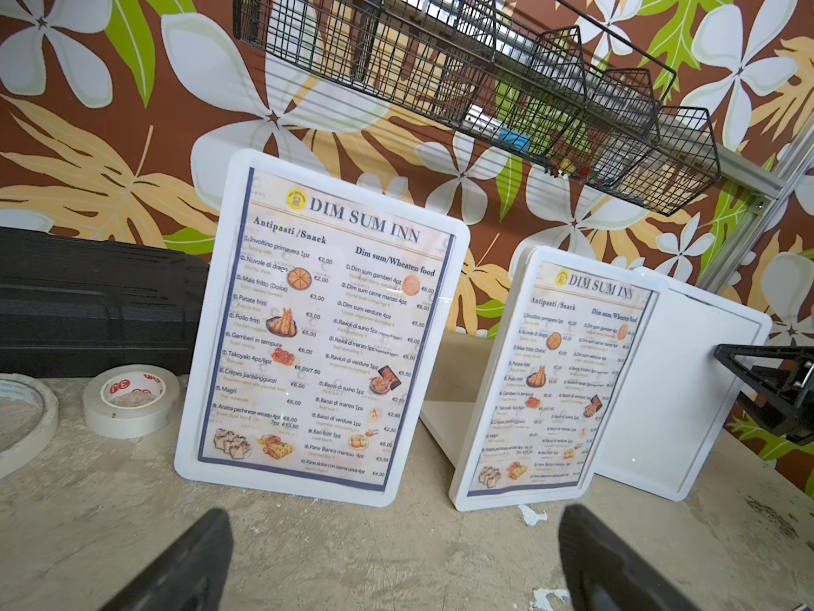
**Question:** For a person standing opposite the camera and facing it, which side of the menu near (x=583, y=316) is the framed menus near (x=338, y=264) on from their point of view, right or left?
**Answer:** right

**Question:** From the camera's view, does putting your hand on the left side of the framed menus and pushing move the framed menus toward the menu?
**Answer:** yes

